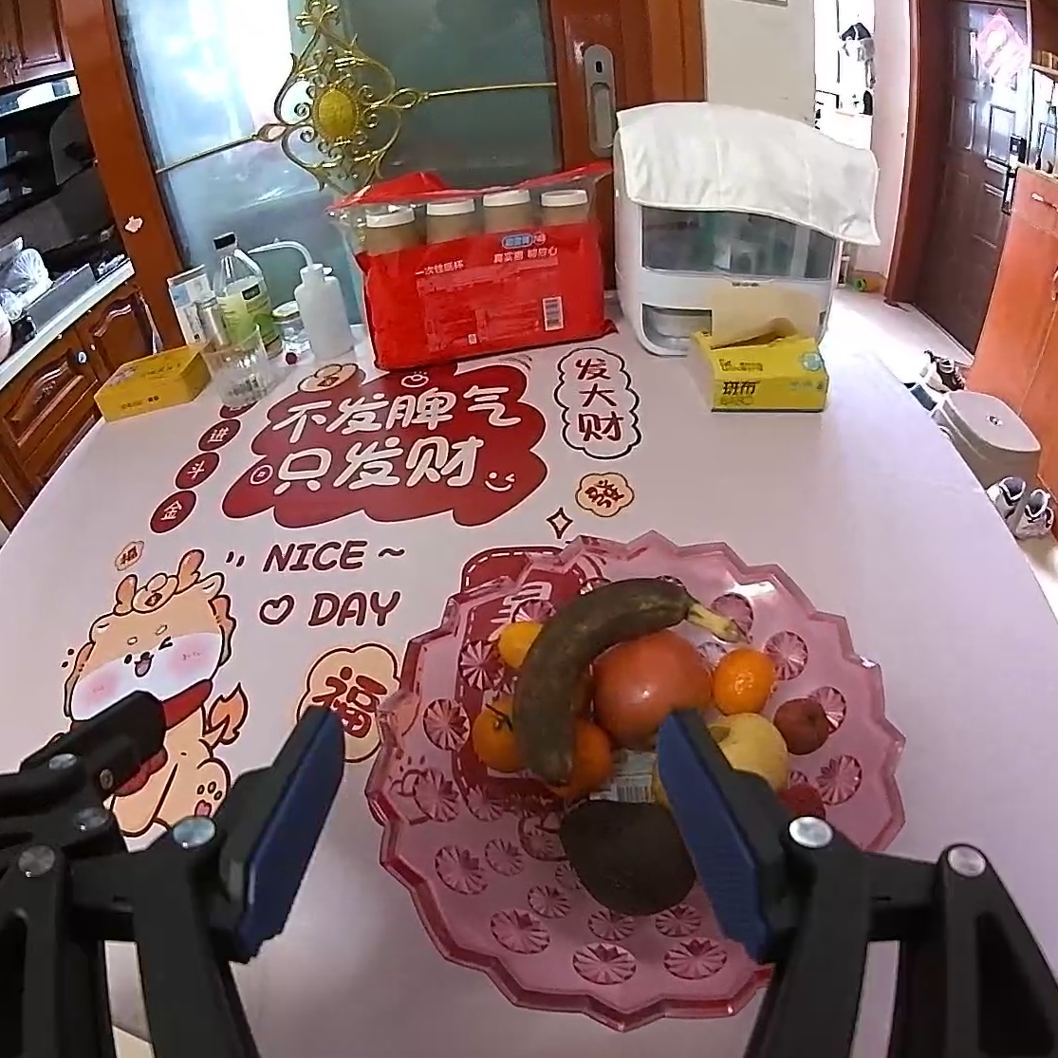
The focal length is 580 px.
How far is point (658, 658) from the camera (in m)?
0.30
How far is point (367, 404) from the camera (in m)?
0.63
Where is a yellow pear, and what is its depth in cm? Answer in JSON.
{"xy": [760, 750], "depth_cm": 25.4}
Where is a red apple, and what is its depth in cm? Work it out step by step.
Pixel: (651, 683)
Opposite edges: (597, 721), (697, 650)
Size in pixels = √((697 − 597)² + (721 − 650)²) = 123 px
Physical size ≈ 6.7 cm
Distance from the camera = focal length × physical size / size in pixels = 580 × 6.7 / 123 = 31.6 cm
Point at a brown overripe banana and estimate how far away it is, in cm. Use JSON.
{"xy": [566, 669], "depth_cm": 28.3}
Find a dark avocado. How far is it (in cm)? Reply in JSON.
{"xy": [622, 859], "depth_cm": 23.7}
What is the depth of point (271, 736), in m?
0.36
